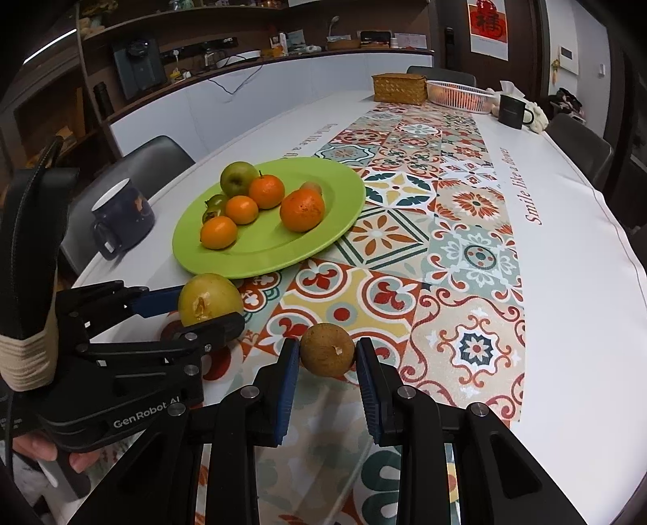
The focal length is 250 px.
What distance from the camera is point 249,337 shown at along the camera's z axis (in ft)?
0.57

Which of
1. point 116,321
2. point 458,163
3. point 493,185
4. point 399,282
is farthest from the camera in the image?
point 458,163

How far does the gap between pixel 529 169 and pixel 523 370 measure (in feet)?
1.29

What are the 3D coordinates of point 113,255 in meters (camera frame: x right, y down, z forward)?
(-0.302, -0.033, 0.256)

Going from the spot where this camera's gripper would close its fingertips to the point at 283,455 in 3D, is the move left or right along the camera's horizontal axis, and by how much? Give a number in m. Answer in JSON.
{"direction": "left", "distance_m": 0.027}

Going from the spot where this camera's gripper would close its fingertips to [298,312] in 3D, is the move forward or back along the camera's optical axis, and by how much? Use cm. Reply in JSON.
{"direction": "forward", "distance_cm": 5.5}

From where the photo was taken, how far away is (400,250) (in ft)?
0.69

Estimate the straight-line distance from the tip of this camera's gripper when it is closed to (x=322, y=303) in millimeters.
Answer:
61

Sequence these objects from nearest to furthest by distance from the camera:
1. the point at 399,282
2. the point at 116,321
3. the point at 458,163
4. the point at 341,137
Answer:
the point at 116,321 → the point at 399,282 → the point at 458,163 → the point at 341,137

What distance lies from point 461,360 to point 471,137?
1.605 ft

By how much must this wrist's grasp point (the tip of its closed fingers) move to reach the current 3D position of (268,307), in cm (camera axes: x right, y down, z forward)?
(-4.7, -1.4, 6.1)

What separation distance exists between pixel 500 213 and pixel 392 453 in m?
0.27

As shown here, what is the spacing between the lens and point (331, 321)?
17.6 cm

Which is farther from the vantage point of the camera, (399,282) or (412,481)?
(399,282)

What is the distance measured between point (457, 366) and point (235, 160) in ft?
1.58

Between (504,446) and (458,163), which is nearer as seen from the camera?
(504,446)

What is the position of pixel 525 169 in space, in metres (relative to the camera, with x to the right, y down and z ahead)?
(0.355, -0.195, 0.308)

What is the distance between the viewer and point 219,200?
262mm

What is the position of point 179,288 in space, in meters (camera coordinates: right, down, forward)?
(-0.112, 0.008, 0.166)

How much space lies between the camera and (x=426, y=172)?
30.0cm

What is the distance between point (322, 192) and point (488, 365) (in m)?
0.24

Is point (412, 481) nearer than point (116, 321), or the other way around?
point (412, 481)

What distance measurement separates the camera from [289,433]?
0.418ft

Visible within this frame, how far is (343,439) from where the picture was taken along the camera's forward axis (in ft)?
0.40

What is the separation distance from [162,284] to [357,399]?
22.5 cm

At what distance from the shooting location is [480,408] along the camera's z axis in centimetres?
6.5

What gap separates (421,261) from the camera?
0.20 m
